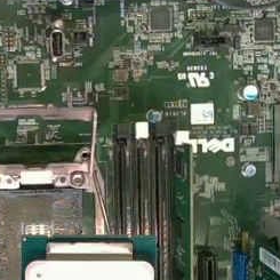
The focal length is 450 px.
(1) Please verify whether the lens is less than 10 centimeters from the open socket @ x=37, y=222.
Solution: no
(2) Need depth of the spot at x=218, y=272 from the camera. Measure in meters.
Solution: It's roughly 0.275 meters from the lens.
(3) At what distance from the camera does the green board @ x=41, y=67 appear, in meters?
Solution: Depth: 0.248 meters.
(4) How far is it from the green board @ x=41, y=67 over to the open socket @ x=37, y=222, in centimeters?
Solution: roughly 8.7 centimeters
